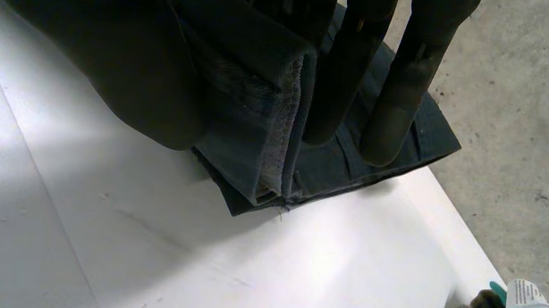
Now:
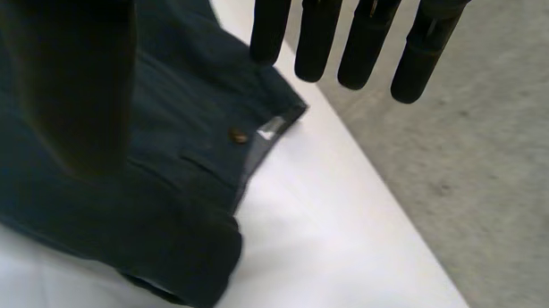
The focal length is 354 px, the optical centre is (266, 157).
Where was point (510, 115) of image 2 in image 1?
[519, 14]
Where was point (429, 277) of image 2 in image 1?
[423, 183]
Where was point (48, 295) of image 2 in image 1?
[67, 229]
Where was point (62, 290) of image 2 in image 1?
[81, 222]
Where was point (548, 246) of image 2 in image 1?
[537, 149]
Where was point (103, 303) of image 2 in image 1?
[130, 233]
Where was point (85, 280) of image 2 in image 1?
[105, 209]
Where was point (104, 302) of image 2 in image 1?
[130, 231]
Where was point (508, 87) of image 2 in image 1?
out of view
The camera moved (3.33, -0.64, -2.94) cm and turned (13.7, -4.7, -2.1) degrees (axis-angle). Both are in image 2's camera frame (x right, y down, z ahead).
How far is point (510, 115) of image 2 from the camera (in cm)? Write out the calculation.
Match in image 1: (519, 14)
Lens distortion: small
With the camera's turn undone = (519, 14) rotated by (-13.7, 4.7, 2.1) degrees = (551, 109)
Shift in x = 551 − 510 = 41 px
Pixels from centre = 551 − 266 = 285 px
Depth = (focal length × move right − pixels from centre × move ahead) / shift = (354 × 3.33 − 285 × (-2.94)) / 41 = (1178.82 − (-837.9)) / 41 = 2016.72 / 41 = 49.2 cm
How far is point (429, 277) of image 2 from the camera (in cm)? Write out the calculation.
Match in image 1: (423, 183)
Lens distortion: small
With the camera's turn undone = (423, 183) rotated by (-13.7, 4.7, 2.1) degrees = (466, 281)
Shift in x = 466 − 429 = 37 px
Pixels from centre = 466 − 266 = 200 px
Depth = (focal length × move right − pixels from centre × move ahead) / shift = (354 × 3.33 − 200 × (-2.94)) / 37 = (1178.82 − (-588)) / 37 = 1766.82 / 37 = 47.8 cm
